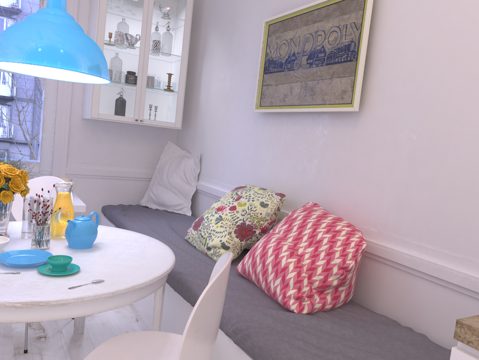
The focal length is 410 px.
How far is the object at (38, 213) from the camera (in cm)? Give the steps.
Endpoints: (30, 196), (30, 237)
Actual size ~ 19.7 cm
Size in pixels = 237 - 196 = 41 px
Depth = focal length * actual size / size in pixels = 410 * 19.7 / 41 = 197.0 cm
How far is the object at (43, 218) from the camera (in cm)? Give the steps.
Endpoints: (43, 194), (40, 249)
Actual size ~ 23.6 cm
Size in pixels = sqrt((43 - 40)**2 + (249 - 194)**2) = 55 px
Depth = focal length * actual size / size in pixels = 410 * 23.6 / 55 = 175.9 cm
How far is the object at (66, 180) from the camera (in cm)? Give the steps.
Endpoints: (59, 175), (72, 192)
Actual size ~ 16.9 cm
Size in pixels = sqrt((72 - 59)**2 + (192 - 175)**2) = 21 px
Depth = focal length * actual size / size in pixels = 410 * 16.9 / 21 = 330.0 cm
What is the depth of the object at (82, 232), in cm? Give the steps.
Endpoints: (82, 215), (82, 249)
Actual size ~ 15.6 cm
Size in pixels = 249 - 215 = 34 px
Depth = focal length * actual size / size in pixels = 410 * 15.6 / 34 = 188.1 cm
